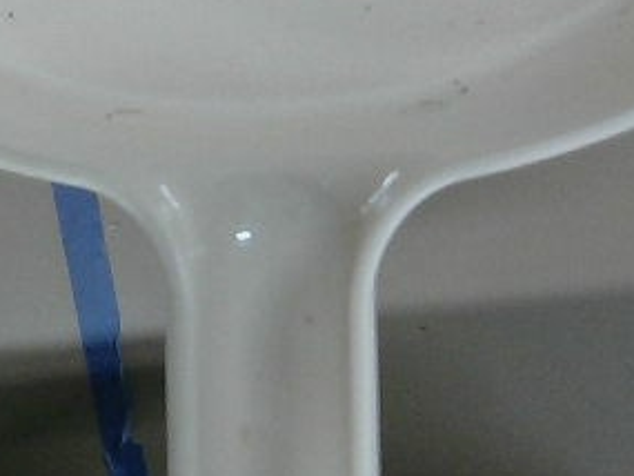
what is distance of the spot at pixel (563, 163) to the camera
Round it. Reply in plain English.
Somewhere near 9 in.

what is distance of the spot at pixel (325, 274) to the camera
Round it. Reply in plain English.
Somewhere near 6 in.

what is distance of the spot at pixel (579, 336) to the camera
Round it. Reply in plain English.
Somewhere near 10 in.

what is distance of the spot at pixel (488, 214) to the camera
Round it. Reply in plain English.
Somewhere near 10 in.

what is distance of the spot at pixel (590, 397) to the camera
Round it. Reply in plain English.
Somewhere near 10 in.

what is distance of the spot at pixel (348, 90) to the camera
Round it. Reply in plain English.
Somewhere near 8 in.

Q: distance between the spot at pixel (150, 167) and the spot at pixel (579, 336)? Round it. Reply in plain English.
It comes to 5 in.

